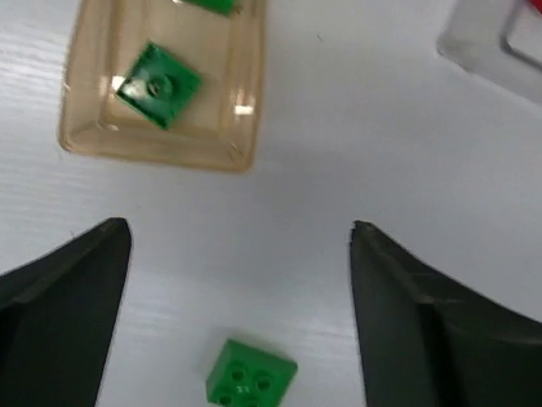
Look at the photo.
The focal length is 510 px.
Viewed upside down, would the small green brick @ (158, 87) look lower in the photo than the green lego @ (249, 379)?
yes
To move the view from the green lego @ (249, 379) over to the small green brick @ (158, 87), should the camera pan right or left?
left
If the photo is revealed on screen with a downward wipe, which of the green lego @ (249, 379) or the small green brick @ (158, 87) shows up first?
the small green brick
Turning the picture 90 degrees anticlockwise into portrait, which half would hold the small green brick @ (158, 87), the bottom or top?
bottom
